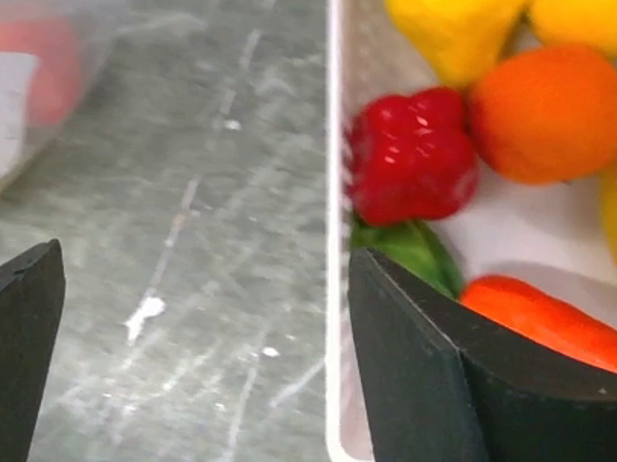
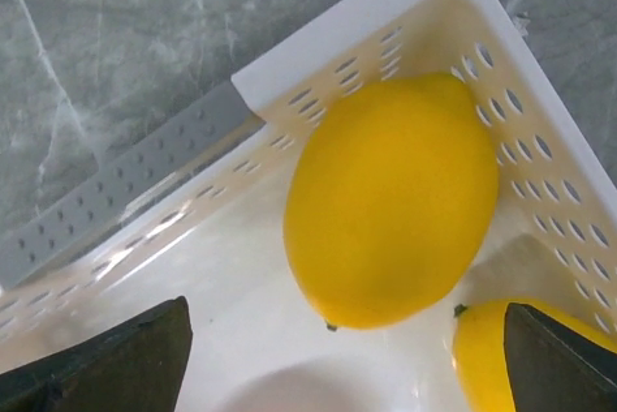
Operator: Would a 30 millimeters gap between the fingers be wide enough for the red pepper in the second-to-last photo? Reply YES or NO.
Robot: NO
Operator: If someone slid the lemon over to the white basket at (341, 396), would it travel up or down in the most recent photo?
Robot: down
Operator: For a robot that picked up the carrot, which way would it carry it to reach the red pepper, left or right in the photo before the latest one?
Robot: left
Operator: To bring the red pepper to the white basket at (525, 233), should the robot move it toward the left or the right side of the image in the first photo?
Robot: right
